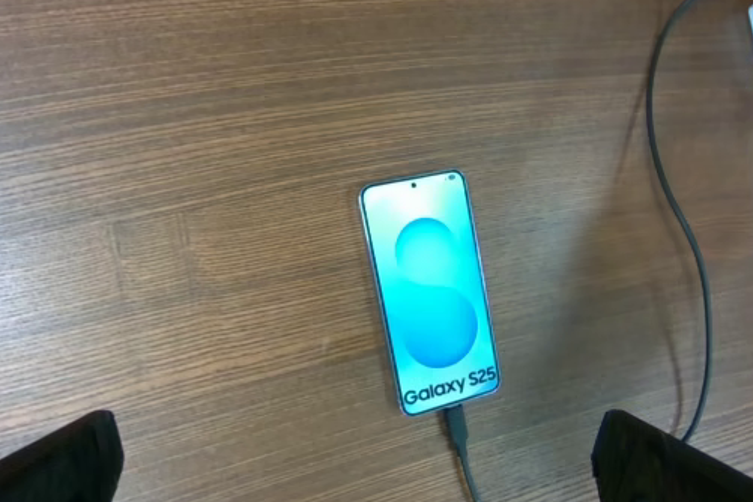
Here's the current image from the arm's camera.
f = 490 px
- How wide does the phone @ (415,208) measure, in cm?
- Roughly 7 cm.
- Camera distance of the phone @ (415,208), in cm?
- Close to 30 cm.
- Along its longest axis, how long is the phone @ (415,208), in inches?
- Around 6 in long.
